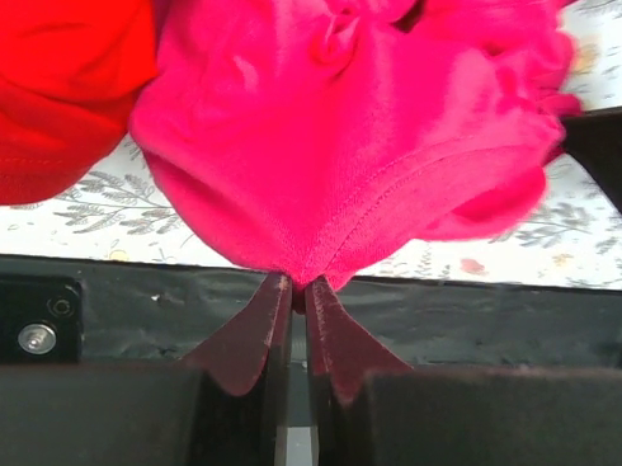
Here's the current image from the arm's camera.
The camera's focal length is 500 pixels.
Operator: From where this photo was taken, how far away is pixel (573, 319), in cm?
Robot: 38.3
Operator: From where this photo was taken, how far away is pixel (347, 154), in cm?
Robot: 16.1
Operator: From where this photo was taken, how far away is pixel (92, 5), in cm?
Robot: 15.2
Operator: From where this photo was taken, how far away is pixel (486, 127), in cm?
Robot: 17.9
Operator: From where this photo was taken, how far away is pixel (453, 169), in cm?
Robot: 17.2
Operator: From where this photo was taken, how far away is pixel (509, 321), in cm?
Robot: 37.0
